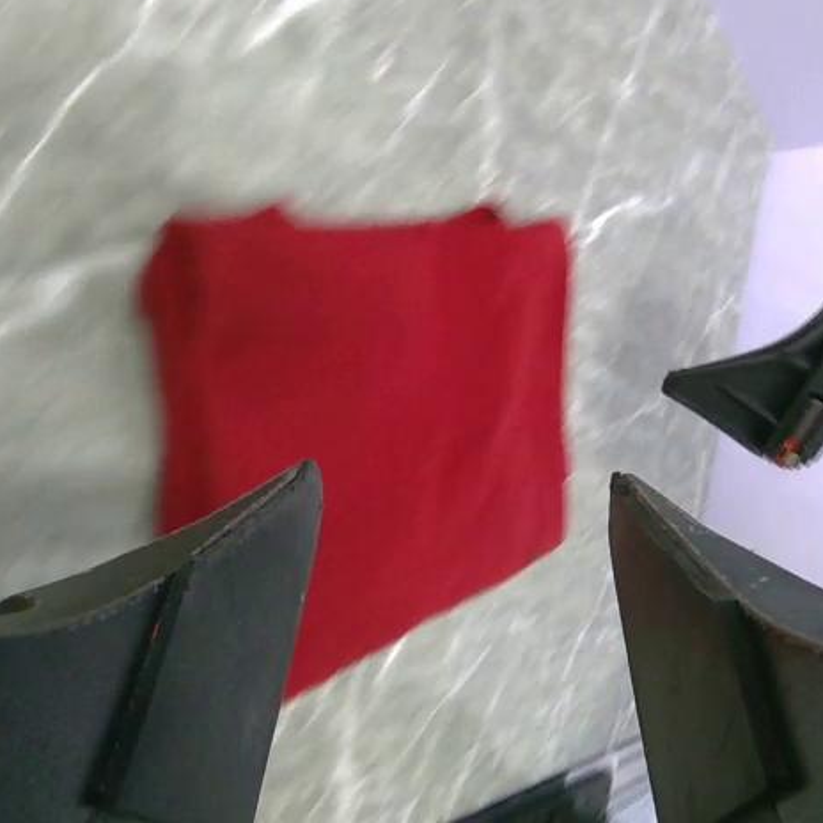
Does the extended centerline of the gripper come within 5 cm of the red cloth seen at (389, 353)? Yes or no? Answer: No.
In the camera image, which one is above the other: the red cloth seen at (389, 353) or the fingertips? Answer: The red cloth seen at (389, 353).
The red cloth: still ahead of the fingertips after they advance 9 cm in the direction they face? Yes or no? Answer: Yes.
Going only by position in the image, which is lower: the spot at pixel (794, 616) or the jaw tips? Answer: The spot at pixel (794, 616).
